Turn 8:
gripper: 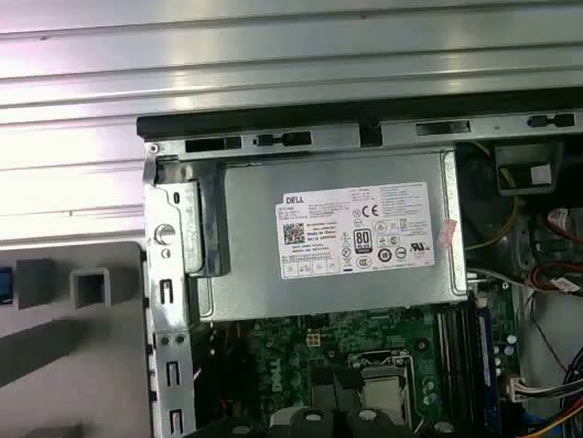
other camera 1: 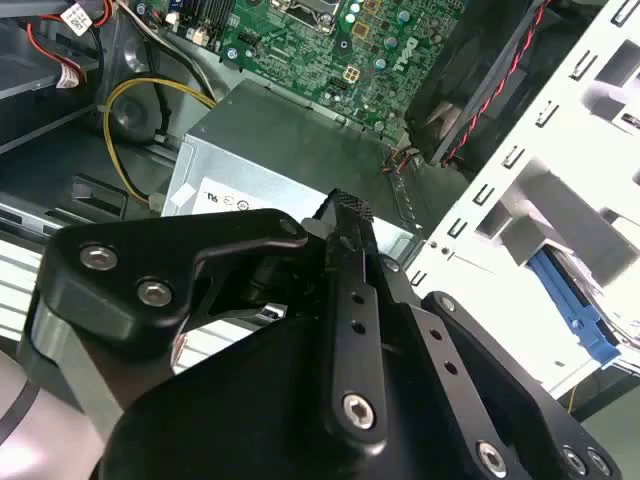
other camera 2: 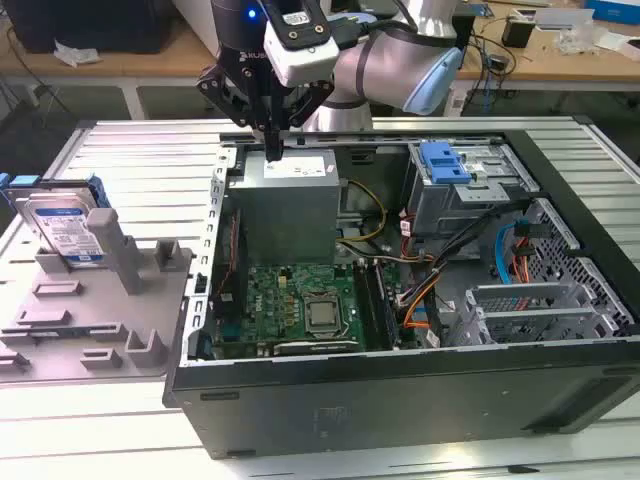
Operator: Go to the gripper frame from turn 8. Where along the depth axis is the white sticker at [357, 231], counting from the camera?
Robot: 21.9 cm
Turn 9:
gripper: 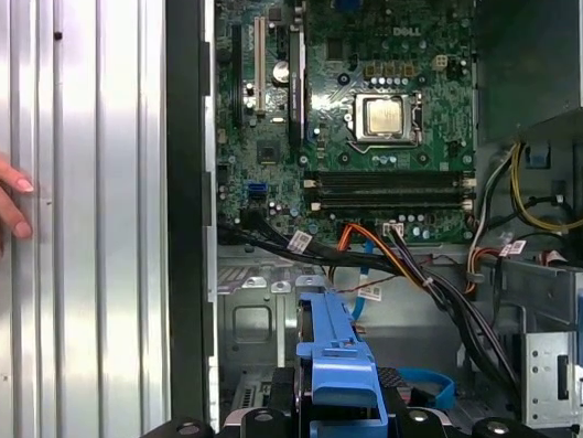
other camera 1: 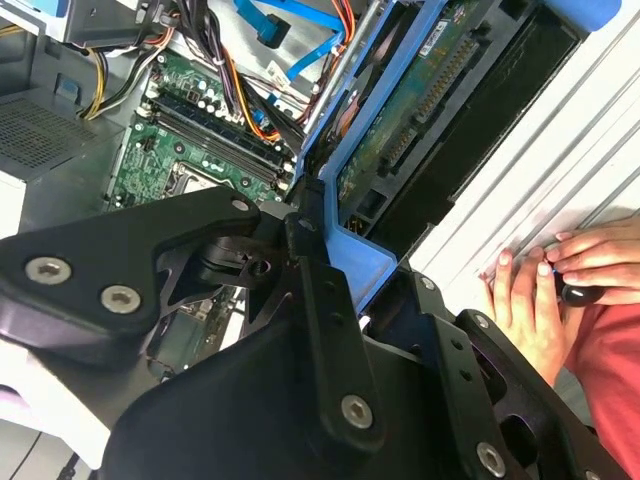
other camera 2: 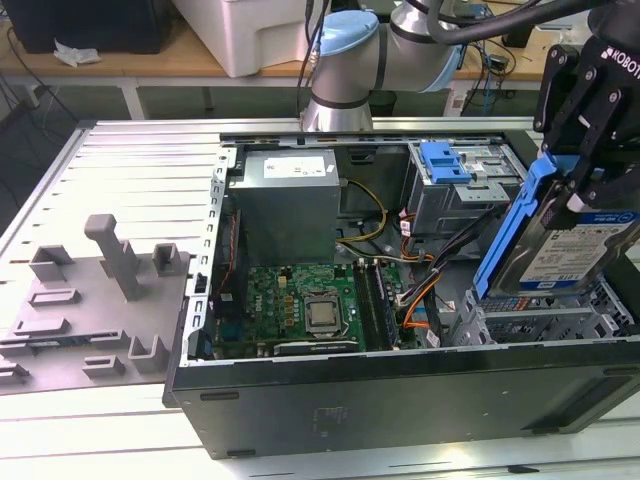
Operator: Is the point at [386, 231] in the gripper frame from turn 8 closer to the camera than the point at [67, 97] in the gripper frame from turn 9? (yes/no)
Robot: Yes
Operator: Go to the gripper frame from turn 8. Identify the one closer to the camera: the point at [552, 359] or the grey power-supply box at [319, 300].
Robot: The grey power-supply box at [319, 300]
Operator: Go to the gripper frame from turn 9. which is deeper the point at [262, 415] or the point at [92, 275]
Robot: The point at [92, 275]
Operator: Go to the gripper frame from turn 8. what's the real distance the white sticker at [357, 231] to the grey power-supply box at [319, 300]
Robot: 4.0 cm
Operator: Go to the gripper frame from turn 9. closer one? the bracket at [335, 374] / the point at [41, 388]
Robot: The bracket at [335, 374]
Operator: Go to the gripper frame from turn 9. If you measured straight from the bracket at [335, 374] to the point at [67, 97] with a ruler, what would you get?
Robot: 41.6 cm
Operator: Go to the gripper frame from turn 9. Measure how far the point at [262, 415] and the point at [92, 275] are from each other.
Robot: 36.7 cm
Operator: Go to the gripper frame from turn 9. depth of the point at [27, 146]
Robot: 42.4 cm
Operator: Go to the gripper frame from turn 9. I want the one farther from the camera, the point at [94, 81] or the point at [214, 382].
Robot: The point at [94, 81]
